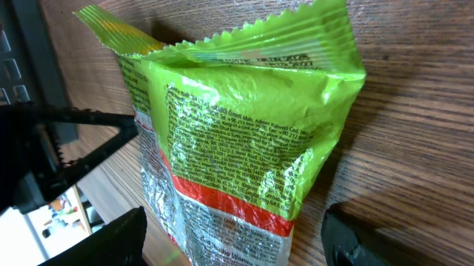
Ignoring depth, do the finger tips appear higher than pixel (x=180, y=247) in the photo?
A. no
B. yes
B

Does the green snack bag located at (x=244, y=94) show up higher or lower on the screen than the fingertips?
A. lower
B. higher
B

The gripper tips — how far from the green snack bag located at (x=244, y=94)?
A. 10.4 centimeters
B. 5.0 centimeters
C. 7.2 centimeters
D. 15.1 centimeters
B

